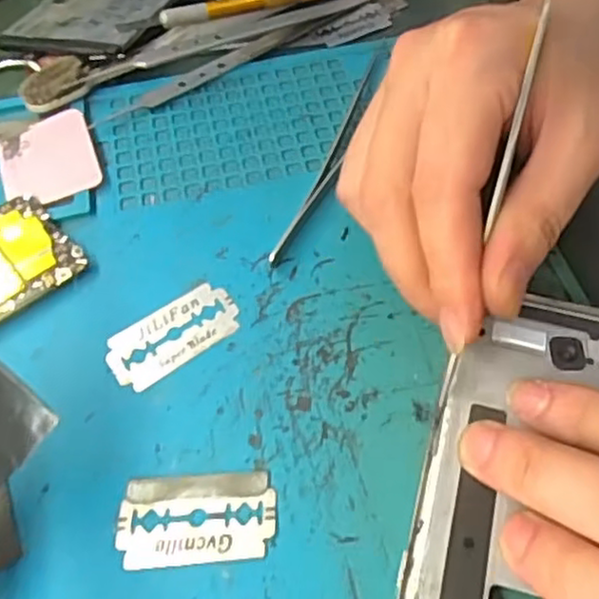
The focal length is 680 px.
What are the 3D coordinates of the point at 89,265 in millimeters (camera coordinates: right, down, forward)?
(-72, -14, 244)

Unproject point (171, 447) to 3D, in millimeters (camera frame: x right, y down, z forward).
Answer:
(-36, 41, 213)

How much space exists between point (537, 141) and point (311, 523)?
0.415 ft

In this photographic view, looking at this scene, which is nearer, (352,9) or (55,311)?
(55,311)

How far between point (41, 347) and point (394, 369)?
0.113 m

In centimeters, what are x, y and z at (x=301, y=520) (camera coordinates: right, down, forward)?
(0.2, 5.9, 20.1)

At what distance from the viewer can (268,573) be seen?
19.5 centimetres

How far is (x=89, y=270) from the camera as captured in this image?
24.4 centimetres

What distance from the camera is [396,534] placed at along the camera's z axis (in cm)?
19.8

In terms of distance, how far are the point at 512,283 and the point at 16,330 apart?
15.8 cm

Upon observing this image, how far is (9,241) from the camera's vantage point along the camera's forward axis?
24.4 cm

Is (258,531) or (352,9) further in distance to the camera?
(352,9)

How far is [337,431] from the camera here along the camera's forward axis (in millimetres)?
213

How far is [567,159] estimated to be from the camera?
0.192 meters

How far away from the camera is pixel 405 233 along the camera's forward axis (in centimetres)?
19.9

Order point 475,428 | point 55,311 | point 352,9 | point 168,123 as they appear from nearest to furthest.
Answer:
point 475,428 < point 55,311 < point 168,123 < point 352,9

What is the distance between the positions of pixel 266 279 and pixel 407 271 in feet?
0.190

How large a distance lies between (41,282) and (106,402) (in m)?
0.049

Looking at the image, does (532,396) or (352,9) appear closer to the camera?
(532,396)

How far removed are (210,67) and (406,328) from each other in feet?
0.486

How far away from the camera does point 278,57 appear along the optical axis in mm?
295

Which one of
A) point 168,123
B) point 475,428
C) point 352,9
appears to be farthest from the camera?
point 352,9

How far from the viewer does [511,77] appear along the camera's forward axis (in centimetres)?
18.0
